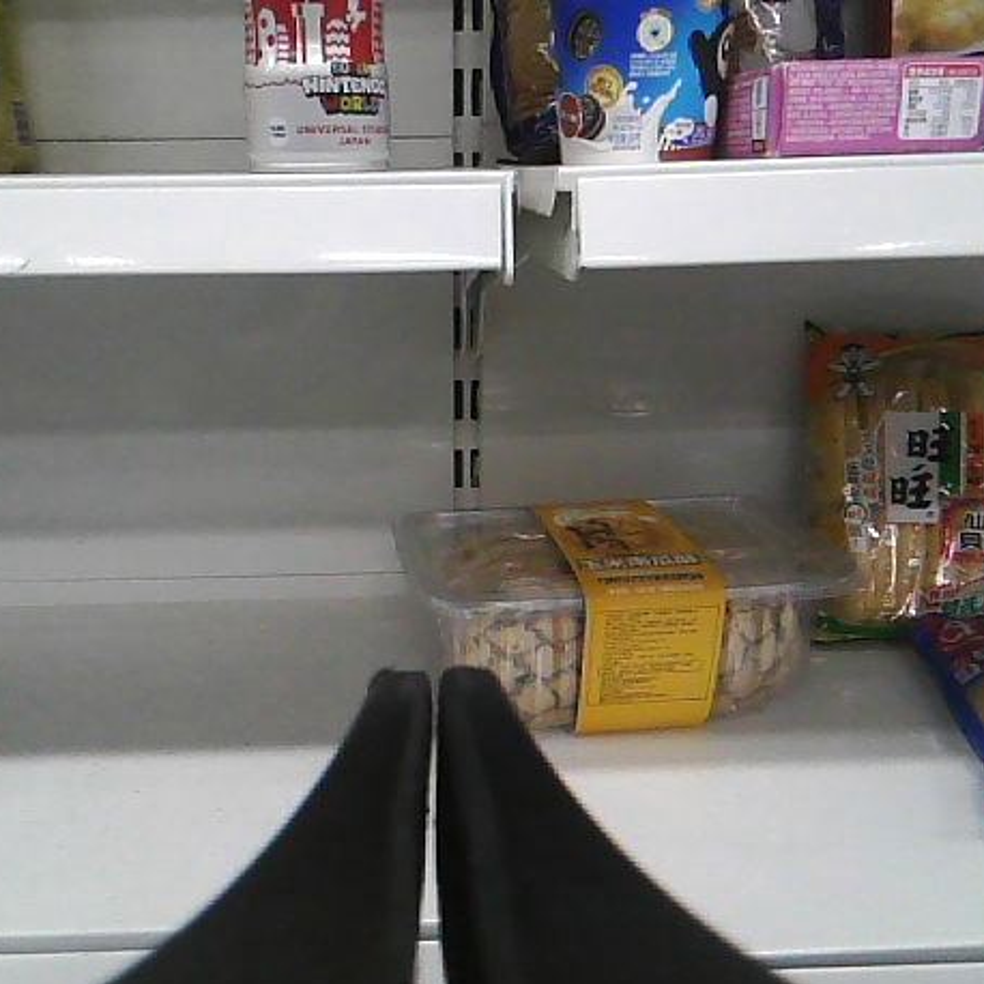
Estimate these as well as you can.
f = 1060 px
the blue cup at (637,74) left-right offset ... Right 8.9 centimeters.
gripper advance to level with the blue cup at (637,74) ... 37.7 centimeters.
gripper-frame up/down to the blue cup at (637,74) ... Up 6.8 centimeters.
